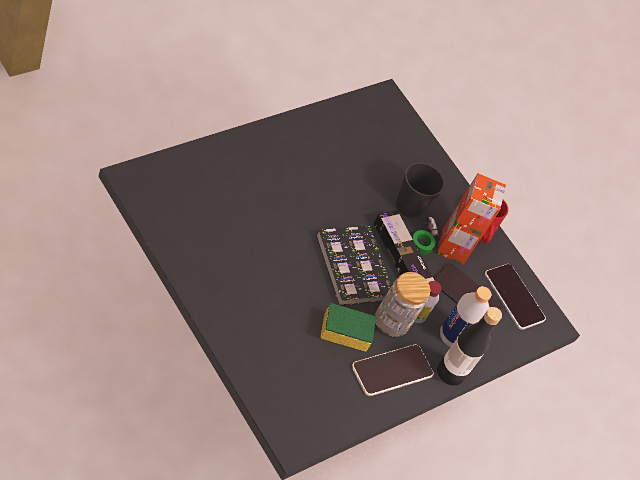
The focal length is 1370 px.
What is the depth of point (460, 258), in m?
2.917
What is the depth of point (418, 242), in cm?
290.6
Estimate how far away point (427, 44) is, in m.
4.246
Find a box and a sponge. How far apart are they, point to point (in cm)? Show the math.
Box: at (471, 218), depth ≈ 281.2 cm
Sponge: at (348, 327), depth ≈ 270.4 cm
Offset across the image ≈ 33.5 cm
Depth offset = 281.2 - 270.4 = 10.8 cm
Straight-line distance = √(offset across the image² + depth offset²) = √(33.5² + 10.8²) = 35.2 cm
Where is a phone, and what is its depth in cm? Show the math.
Pixel: (392, 370)
Edges: (387, 352), (398, 387)
Size in the image = √((398 - 387)² + (387 - 352)²) = 37 px
True size ≈ 7.5 cm
Distance = focal length × true size / size in the image = 1370 × 7.5 / 37 = 277.7 cm
